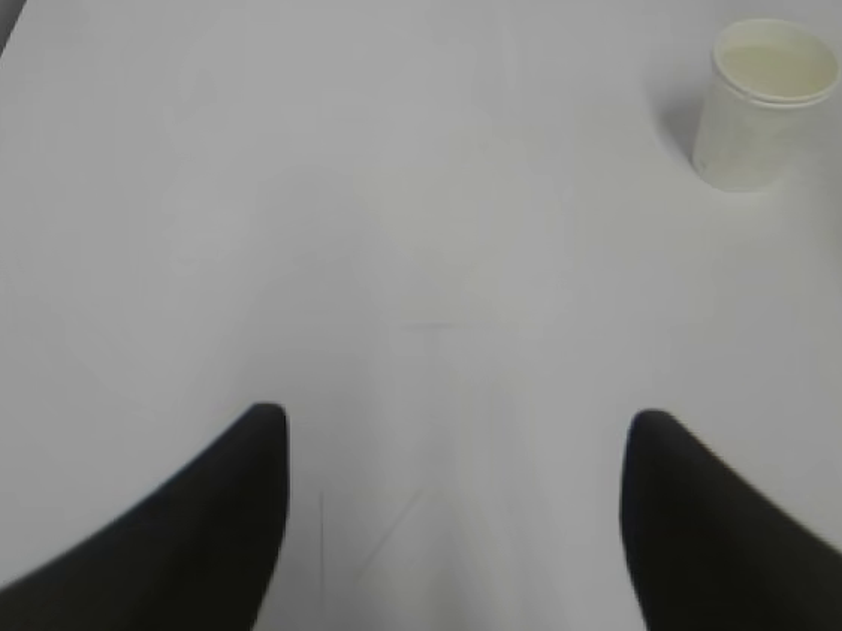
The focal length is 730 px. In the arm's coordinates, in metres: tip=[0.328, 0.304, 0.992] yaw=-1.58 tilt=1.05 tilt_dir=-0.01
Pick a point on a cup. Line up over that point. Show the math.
Cup: at (775, 71)
Going straight down, the gripper lands: below the picture
Offset right in the picture ≈ 0.180 m
Offset up in the picture ≈ 0.291 m
Picture right, in the arm's axes = (cos(yaw), sin(yaw)) = (cos(-1.58), sin(-1.58)) = (-0.009, -1.000)
Picture up, in the arm's axes = (-sin(yaw), cos(yaw)) = (1.000, -0.009)
Move = offset right · picture right + offset up · picture up = 0.180 · (-0.009, -1.000) + 0.291 · (1.000, -0.009) = (0.289, -0.183) m
New position = tip + move = (0.328, 0.304) + (0.289, -0.183) = (0.617, 0.121) m
Distance to move = √(0.289² + (-0.183)²) = 0.342 m
Lined up before moving (within 0.02 m)? 0.342 ≥ 0.02, so no
